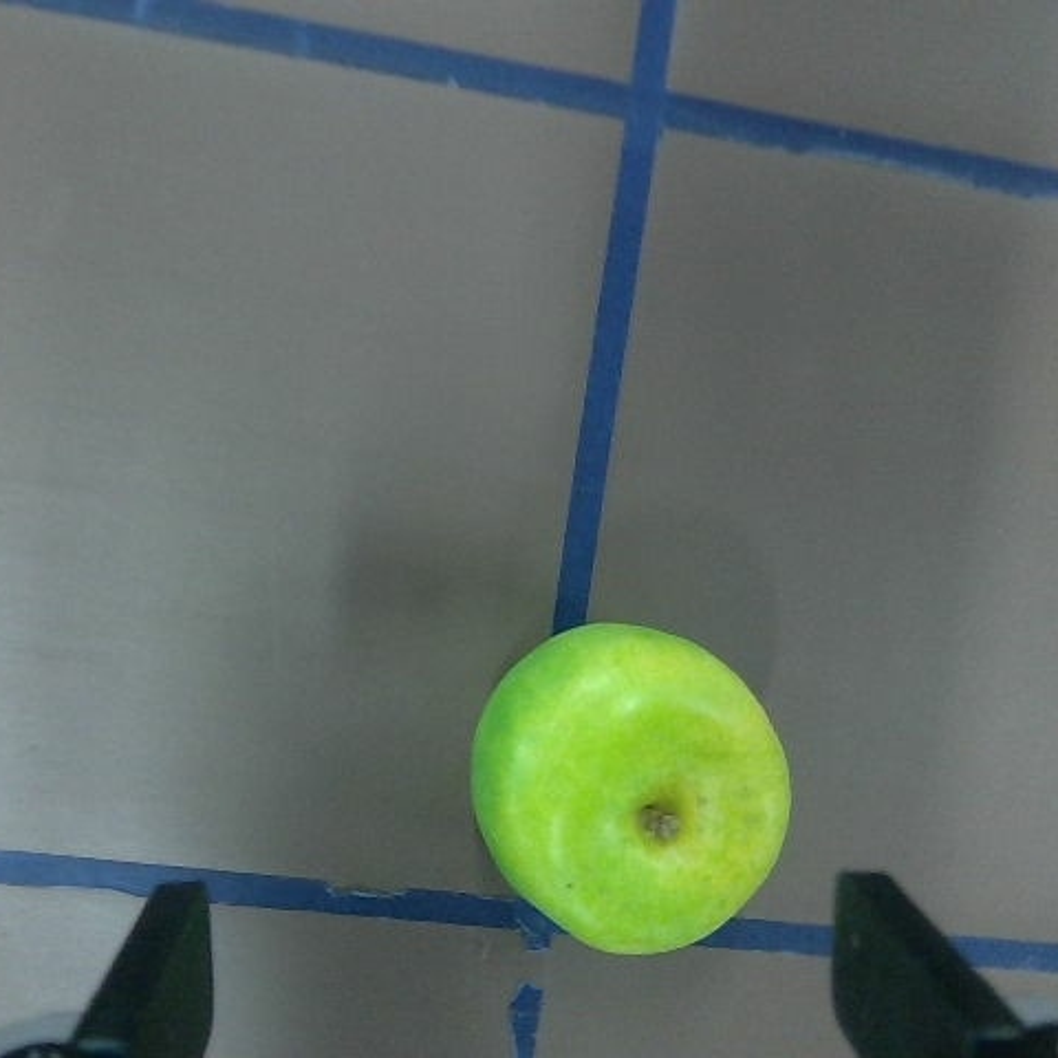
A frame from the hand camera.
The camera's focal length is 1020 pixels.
Measured across, the lime-green apple comes to 79 millimetres.
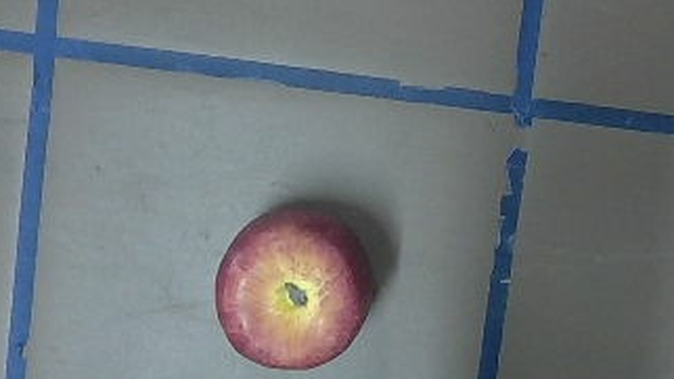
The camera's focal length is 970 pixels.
Measured across, the red apple comes to 70 millimetres.
